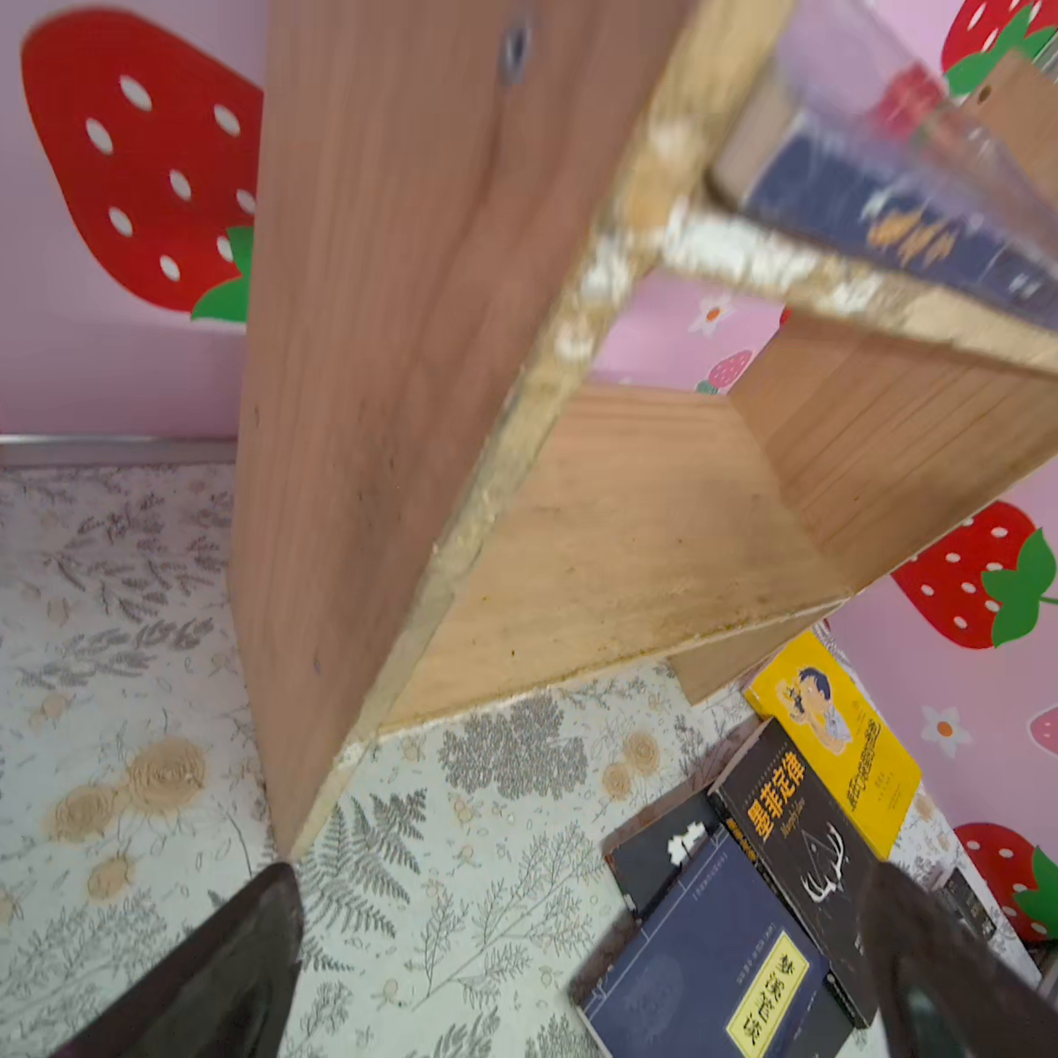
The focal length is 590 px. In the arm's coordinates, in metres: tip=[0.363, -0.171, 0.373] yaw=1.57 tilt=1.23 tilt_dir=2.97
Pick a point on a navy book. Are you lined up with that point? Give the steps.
Navy book: at (707, 989)
Where the gripper would land if it went straight down: (316, 1046)
Offset right in the image ≈ 0.267 m
Offset up in the image ≈ 0.037 m
Image right, in the arm's axes = (cos(yaw), sin(yaw)) = (cos(1.57), sin(1.57)) = (0.001, 1.000)
Image up, in the arm's axes = (-sin(yaw), cos(yaw)) = (-1.000, 0.001)
Move = offset right × image right + offset up × image up = 0.267 × (0.001, 1.000) + 0.037 × (-1.000, 0.001) = (-0.037, 0.267) m
New position = tip + move = (0.363, -0.171) + (-0.037, 0.267) = (0.326, 0.096) m
Length of the move = √((-0.037)² + 0.267²) = 0.270 m
Lined up (within 0.02 m)? 0.270 ≥ 0.02, so no
